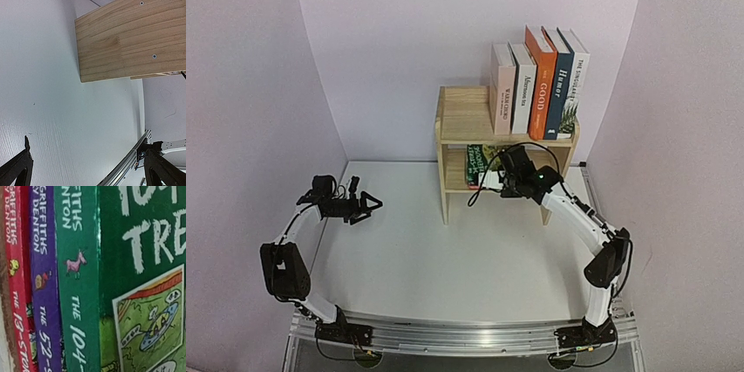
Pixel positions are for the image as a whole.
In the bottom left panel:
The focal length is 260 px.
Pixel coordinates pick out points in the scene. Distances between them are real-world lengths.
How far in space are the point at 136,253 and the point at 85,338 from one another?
0.108 ft

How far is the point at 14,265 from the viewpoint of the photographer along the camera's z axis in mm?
107

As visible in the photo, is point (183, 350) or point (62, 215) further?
point (183, 350)

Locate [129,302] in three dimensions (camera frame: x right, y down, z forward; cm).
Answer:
(1.2, 0.8, 8.6)

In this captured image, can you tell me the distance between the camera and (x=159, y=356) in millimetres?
105

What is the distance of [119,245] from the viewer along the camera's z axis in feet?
0.256

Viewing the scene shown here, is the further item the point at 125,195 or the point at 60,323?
the point at 60,323

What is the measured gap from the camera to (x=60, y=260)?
0.085 metres

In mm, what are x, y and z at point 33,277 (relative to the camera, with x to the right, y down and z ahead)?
(-24, 0, 102)

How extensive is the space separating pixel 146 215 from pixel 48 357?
7.0cm

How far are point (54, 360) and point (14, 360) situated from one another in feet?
0.101

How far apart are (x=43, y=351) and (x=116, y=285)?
48mm

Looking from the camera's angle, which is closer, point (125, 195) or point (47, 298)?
point (125, 195)

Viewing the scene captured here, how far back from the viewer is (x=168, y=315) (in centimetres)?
10.2

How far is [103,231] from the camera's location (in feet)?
0.242

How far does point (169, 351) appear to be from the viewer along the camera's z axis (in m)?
0.109

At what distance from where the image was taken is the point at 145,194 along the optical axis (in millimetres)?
80
